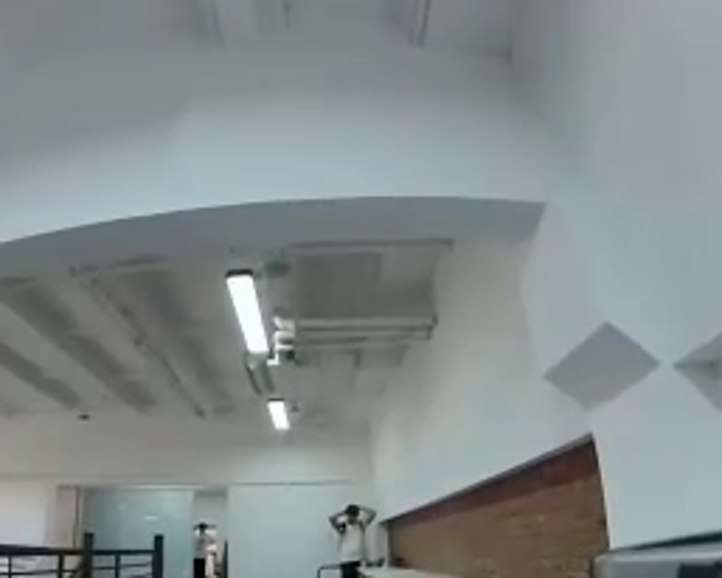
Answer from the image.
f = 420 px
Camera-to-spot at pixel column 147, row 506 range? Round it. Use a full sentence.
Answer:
The camera sees the spot at pixel column 147, row 506 at a depth of 5.0 metres.
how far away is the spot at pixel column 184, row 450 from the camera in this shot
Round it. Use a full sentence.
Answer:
The distance from the camera to the spot at pixel column 184, row 450 is 5.5 metres.
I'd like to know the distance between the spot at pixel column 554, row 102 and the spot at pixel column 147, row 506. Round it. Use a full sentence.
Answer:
distance from the spot at pixel column 554, row 102 to the spot at pixel column 147, row 506 is roughly 6.4 metres
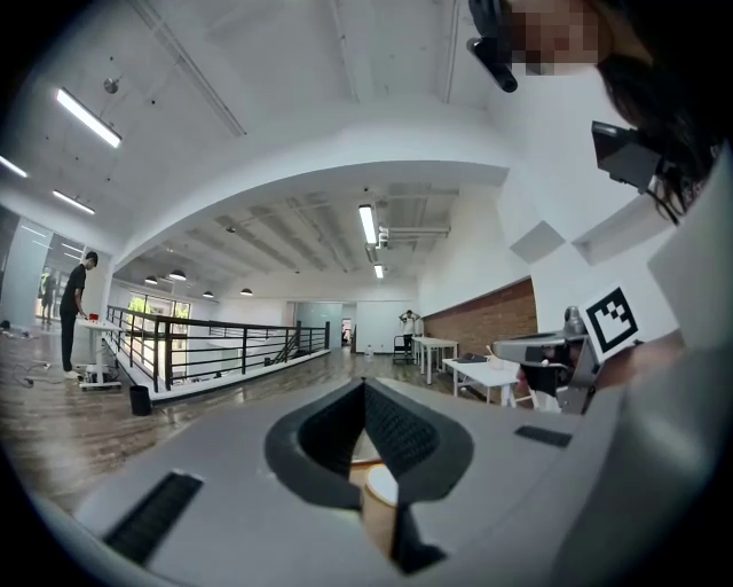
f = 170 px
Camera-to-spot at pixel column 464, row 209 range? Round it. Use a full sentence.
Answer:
The camera sees the spot at pixel column 464, row 209 at a depth of 2.2 metres.
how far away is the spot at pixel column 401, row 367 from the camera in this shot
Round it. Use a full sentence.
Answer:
The distance from the camera to the spot at pixel column 401, row 367 is 4.3 metres.
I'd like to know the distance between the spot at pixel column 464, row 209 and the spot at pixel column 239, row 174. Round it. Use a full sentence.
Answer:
distance from the spot at pixel column 464, row 209 to the spot at pixel column 239, row 174 is roughly 2.9 metres
